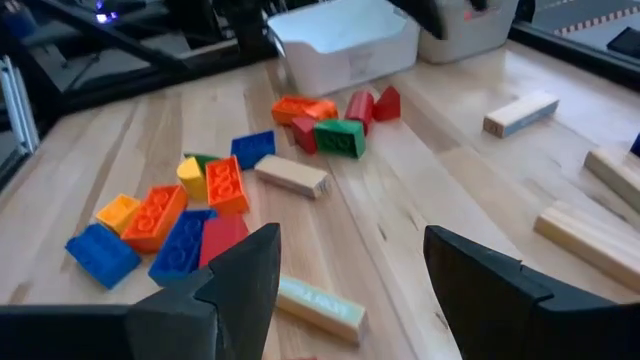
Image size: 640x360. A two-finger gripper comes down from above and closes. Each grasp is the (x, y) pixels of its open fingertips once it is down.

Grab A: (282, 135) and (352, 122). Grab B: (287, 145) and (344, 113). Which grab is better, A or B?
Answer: B

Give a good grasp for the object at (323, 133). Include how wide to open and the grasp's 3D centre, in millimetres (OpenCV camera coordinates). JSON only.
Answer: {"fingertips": [[287, 143], [344, 115]], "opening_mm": 78, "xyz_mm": [-8, -61, 374]}

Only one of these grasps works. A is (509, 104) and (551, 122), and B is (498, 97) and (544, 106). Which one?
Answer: A

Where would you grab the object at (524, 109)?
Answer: [[487, 133], [560, 106]]

